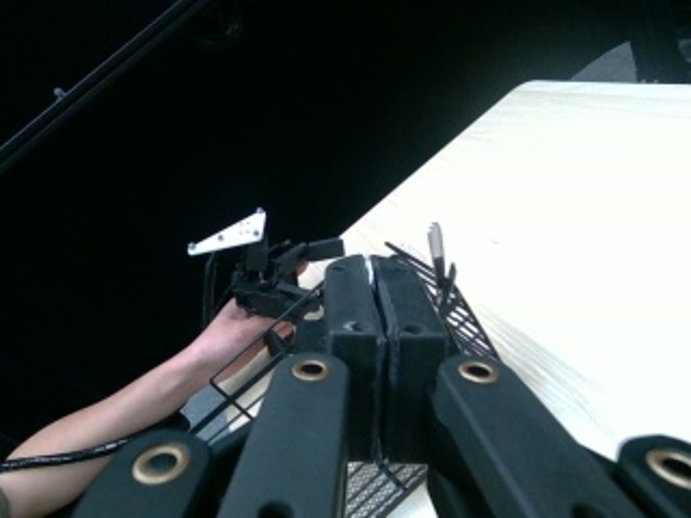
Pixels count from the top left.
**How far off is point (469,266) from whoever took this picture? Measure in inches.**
19.2 inches

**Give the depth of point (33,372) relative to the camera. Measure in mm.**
1155 millimetres

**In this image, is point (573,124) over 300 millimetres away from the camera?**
yes

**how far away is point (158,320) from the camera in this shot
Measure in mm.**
1252 millimetres

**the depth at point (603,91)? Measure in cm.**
57.6 centimetres

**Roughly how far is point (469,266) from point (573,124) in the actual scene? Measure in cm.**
23.0 centimetres

